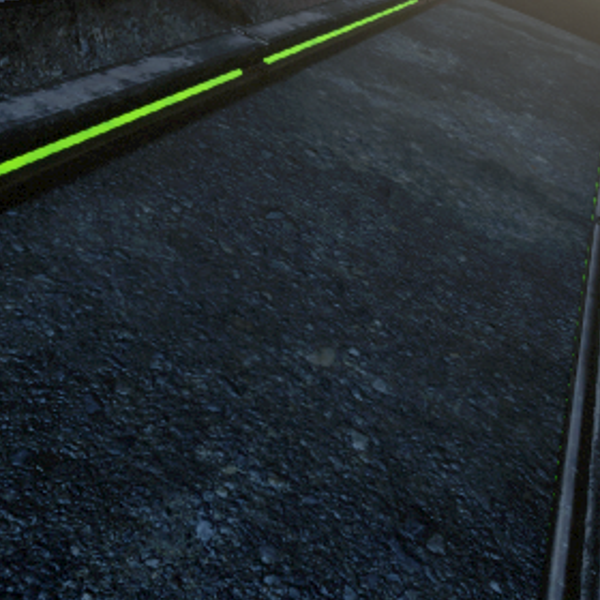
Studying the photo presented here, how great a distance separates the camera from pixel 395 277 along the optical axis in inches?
314

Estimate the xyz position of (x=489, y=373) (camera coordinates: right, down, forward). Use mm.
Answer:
(1949, 731, 7048)

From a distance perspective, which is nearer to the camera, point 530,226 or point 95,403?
point 95,403

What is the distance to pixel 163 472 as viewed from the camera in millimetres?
5562

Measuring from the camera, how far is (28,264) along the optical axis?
692 cm

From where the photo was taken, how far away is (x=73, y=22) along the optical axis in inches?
380

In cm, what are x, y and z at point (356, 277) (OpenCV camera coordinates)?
(66, -28, 782)

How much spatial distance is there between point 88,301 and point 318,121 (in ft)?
17.6

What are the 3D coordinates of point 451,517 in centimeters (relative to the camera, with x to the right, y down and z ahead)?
(122, 165, 569)

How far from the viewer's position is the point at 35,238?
7200 mm

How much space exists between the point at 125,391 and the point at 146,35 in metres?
6.74

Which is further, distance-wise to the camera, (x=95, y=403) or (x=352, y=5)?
(x=352, y=5)

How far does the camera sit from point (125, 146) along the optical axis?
8.80 metres

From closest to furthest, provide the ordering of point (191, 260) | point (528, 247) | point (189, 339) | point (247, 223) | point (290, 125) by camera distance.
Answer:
1. point (189, 339)
2. point (191, 260)
3. point (247, 223)
4. point (528, 247)
5. point (290, 125)

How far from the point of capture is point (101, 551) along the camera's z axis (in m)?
5.07

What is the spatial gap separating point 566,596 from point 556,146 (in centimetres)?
948

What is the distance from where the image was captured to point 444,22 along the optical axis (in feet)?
59.3

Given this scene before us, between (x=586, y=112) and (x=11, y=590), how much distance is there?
46.9ft

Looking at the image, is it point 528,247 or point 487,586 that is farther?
point 528,247

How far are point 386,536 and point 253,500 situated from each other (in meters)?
1.00

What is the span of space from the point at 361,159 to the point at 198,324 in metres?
4.40

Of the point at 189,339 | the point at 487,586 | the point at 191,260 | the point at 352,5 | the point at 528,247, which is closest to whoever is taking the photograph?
the point at 487,586

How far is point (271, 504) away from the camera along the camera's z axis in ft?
18.1
